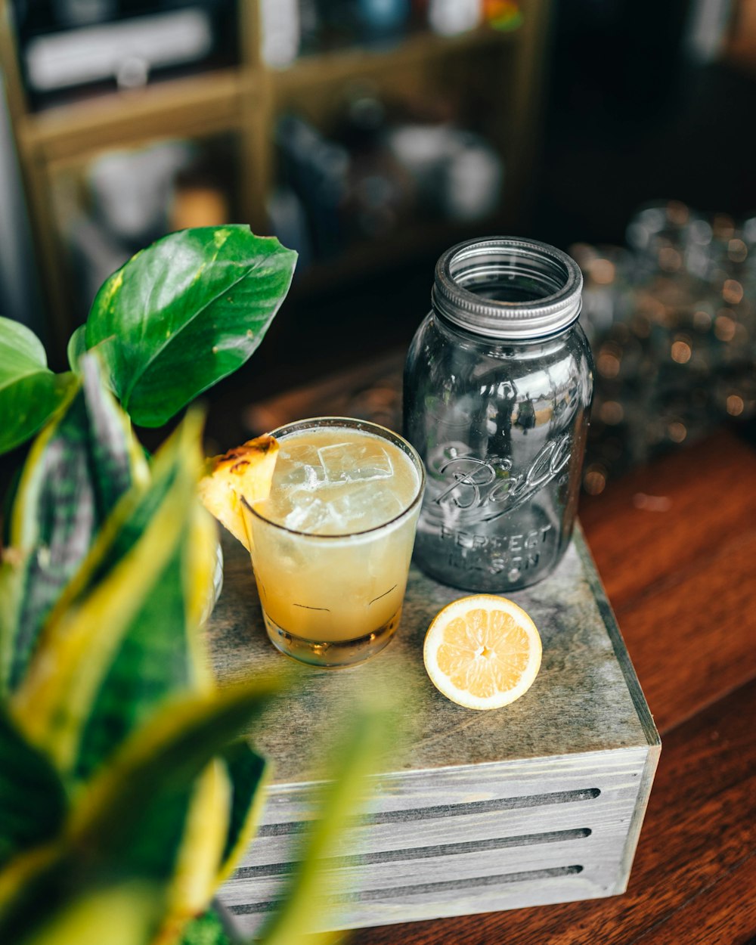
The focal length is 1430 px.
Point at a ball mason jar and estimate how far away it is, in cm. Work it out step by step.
Location: (500, 413)
Opposite edges: (488, 589), (509, 237)
Size in pixels = √((509 − 488)² + (589 − 237)²) = 353 px
Actual size ≈ 17.9 cm
Distance = focal length × actual size ÷ size in pixels = 1430 × 17.9 ÷ 353 = 72.5 cm
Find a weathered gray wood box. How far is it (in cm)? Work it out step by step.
Location: (464, 766)
Opposite edges: (275, 777), (657, 754)
Size in pixels = √((657 − 275)² + (777 − 754)²) = 383 px
Actual size ≈ 18.9 cm
Distance = focal length × actual size ÷ size in pixels = 1430 × 18.9 ÷ 383 = 70.6 cm
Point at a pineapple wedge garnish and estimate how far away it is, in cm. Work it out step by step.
Location: (238, 482)
Opposite edges: (219, 521), (264, 435)
Size in pixels = √((264 − 219)² + (521 − 435)²) = 97 px
Actual size ≈ 4.6 cm
Distance = focal length × actual size ÷ size in pixels = 1430 × 4.6 ÷ 97 = 67.8 cm
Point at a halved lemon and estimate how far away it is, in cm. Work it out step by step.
Location: (482, 651)
Opposite edges: (423, 649), (540, 655)
Size in pixels = √((540 − 423)² + (655 − 649)²) = 117 px
Actual size ≈ 5.8 cm
Distance = focal length × actual size ÷ size in pixels = 1430 × 5.8 ÷ 117 = 70.9 cm
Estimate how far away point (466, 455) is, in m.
0.730
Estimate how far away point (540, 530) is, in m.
0.753
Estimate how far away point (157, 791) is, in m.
0.481
